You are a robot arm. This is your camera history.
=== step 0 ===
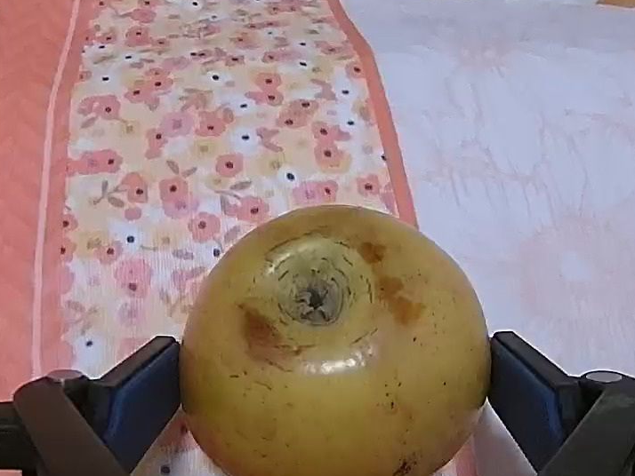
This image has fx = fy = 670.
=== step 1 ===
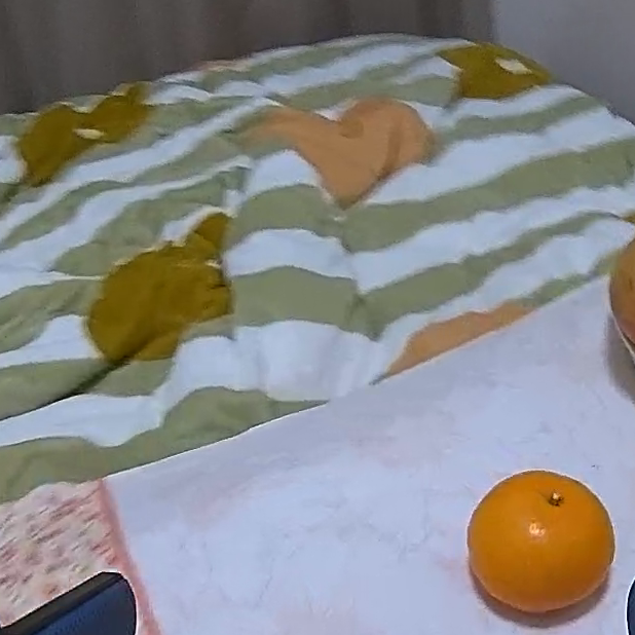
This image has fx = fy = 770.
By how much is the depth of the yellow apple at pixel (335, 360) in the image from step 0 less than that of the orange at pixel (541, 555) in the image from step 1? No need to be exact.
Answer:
17 centimetres.
